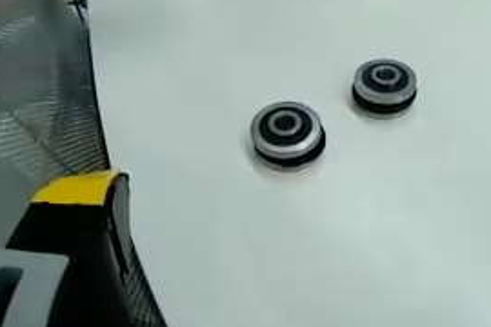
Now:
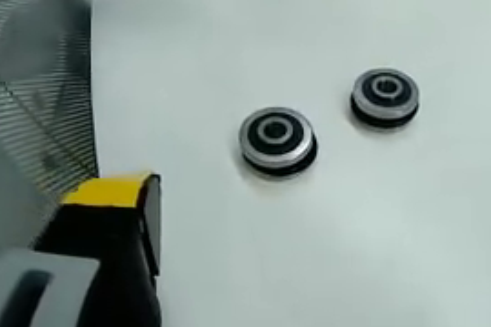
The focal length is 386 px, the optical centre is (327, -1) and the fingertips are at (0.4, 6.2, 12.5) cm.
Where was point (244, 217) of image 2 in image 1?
[257, 209]
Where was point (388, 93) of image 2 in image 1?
[387, 80]
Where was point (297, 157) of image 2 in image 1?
[306, 147]
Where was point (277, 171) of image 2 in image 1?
[288, 161]
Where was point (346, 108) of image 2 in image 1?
[348, 97]
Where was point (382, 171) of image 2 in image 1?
[388, 157]
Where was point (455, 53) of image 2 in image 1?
[446, 42]
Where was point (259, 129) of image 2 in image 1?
[269, 123]
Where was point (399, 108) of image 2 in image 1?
[398, 93]
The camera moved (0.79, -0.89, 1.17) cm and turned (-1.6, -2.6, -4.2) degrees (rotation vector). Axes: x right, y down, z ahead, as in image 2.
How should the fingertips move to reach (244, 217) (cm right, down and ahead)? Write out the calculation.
In image 1: (257, 209)
Lens distortion: too large to triangulate
Depth by eye: about 17.5 cm
Right of the camera: about -4.3 cm
Down from the camera: about 11.3 cm
Offset = (right, down, depth) - fingertips = (-4.3, 11.3, 17.5) - (0.4, 6.2, 12.5) = (-4.7, 5.1, 5.0) cm
Between the fingers? no
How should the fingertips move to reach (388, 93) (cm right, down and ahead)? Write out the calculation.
In image 1: (387, 80)
Lens distortion: small
Without the rotation = (387, 80) rotated by (1.6, 2.6, 4.2) degrees = (399, 74)
Shift in y = 74 - 93 = -19 px
Pixels from centre = 74 - (-1) = 75 px
Depth = (focal length * move down - pixels from centre * move ahead) / shift = (386 * (-0.89) - 75 * 1.17) / (-19) = (-343.54 - 87.75) / (-19) = -431.29 / (-19) = 22.7 cm
Right of the camera: about 3.7 cm
Down from the camera: about 5.7 cm
Offset = (right, down, depth) - fingertips = (3.7, 5.7, 22.7) - (0.4, 6.2, 12.5) = (3.3, -0.5, 10.2) cm
Between the fingers? no
